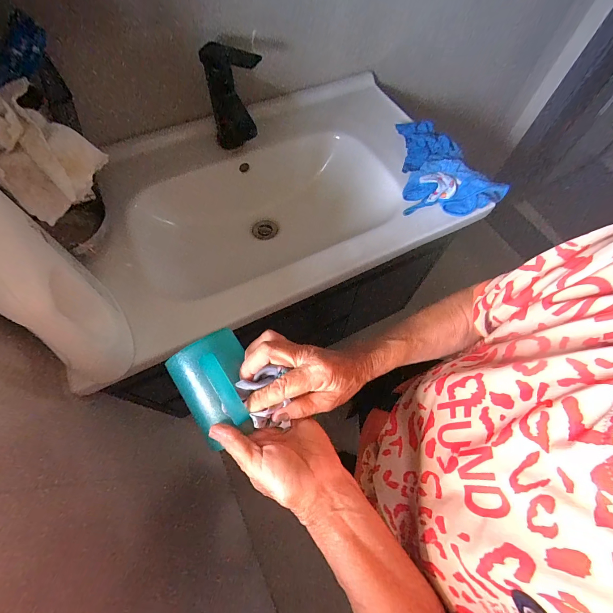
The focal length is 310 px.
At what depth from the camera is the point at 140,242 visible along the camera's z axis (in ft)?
1.86

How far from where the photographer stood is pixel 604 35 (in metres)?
0.90

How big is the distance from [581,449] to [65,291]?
47.1cm

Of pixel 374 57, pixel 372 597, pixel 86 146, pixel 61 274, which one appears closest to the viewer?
pixel 372 597

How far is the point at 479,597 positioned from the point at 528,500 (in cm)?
9.3

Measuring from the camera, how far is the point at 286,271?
532mm

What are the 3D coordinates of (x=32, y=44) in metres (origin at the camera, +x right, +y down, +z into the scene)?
(-0.376, -0.359, 0.421)

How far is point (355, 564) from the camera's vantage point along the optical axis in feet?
0.77

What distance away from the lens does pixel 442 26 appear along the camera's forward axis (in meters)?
0.65

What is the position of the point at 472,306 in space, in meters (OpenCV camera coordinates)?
(0.194, 0.000, 0.358)

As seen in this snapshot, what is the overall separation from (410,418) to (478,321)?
0.14 m

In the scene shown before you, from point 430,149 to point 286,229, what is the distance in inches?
13.88

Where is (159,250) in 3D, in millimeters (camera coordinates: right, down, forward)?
(-283, -108, 591)

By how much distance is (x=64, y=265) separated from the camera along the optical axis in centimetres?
35.9

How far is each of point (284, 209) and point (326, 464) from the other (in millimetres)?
614

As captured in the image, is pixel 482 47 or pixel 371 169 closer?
pixel 371 169

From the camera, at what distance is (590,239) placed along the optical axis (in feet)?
0.85

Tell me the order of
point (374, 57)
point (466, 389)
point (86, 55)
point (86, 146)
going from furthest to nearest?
point (374, 57) → point (86, 55) → point (86, 146) → point (466, 389)

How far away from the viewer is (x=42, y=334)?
0.33m

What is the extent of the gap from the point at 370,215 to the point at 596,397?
60.1 centimetres

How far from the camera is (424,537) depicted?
0.27m

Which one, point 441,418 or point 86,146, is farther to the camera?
point 86,146

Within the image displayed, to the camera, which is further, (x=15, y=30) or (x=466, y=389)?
(x=15, y=30)
